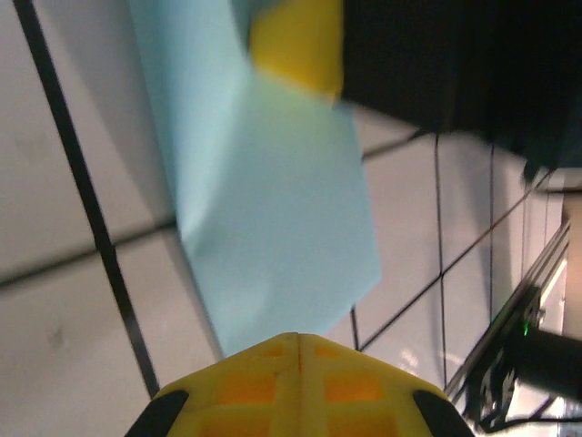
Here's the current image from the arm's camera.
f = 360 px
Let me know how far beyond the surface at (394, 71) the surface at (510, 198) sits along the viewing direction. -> 24.8cm
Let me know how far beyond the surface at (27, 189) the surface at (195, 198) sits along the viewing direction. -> 3.1cm
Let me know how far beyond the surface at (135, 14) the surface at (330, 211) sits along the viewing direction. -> 6.6cm
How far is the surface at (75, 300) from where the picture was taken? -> 9.6cm
